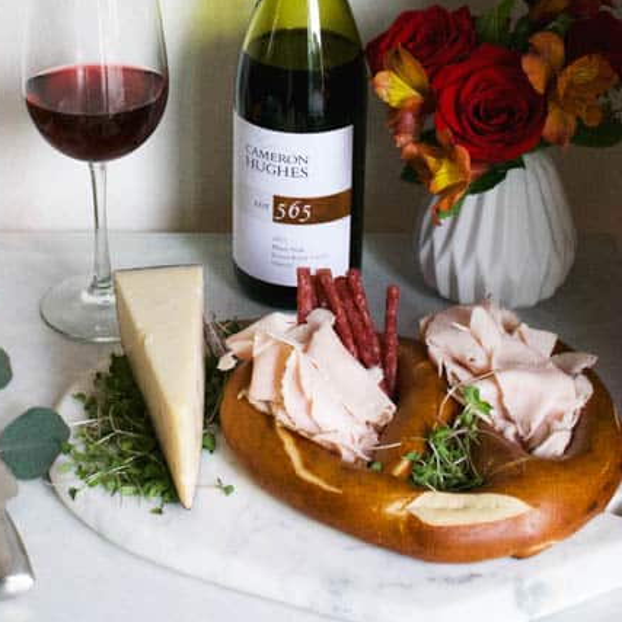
<question>Judge whether the sliced deli meat at (512, 373) lies more than 50 cm away from the camera. Yes or no?</question>
<answer>Yes.</answer>
<question>Where along the depth axis is the white ceramic vase at (503, 239), counting from the camera?</question>
<answer>Around 116.5 cm.</answer>
<question>In this image, is the spot at (174, 232) over 200 cm away from the camera? Yes or no?</question>
<answer>No.</answer>
<question>Say how far the sliced deli meat at (512, 373) is from the wine glass at (93, 92).</question>
<answer>Around 28.8 cm.</answer>
<question>Kindly provide the distance between the wine bottle at (299, 98) and the wedge of cheese at (168, 360).</question>
<answer>Around 20.7 cm.</answer>
